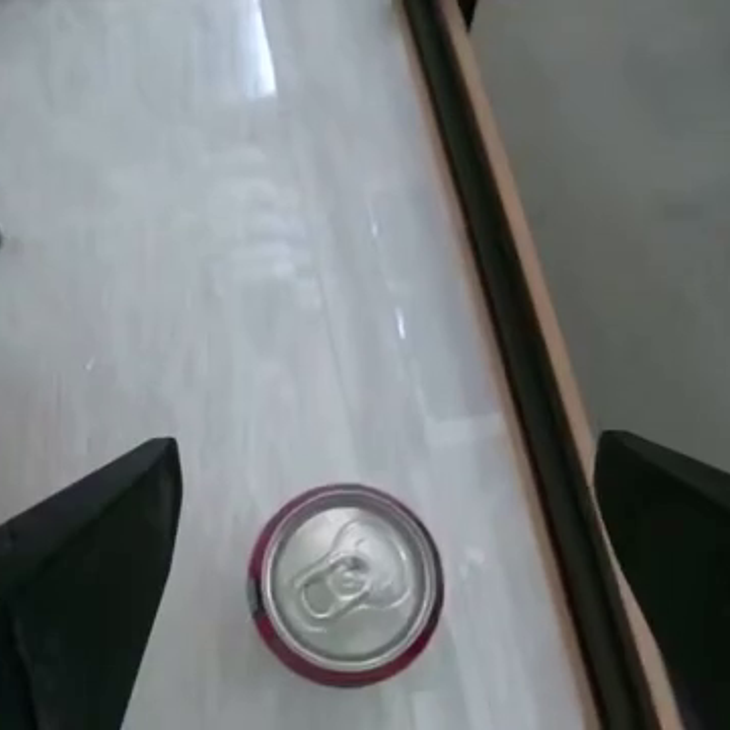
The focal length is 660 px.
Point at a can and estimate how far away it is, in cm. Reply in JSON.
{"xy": [347, 574], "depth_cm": 20.7}
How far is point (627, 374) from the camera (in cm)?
122.8
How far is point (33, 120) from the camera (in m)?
0.427
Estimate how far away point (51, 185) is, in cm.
40.8
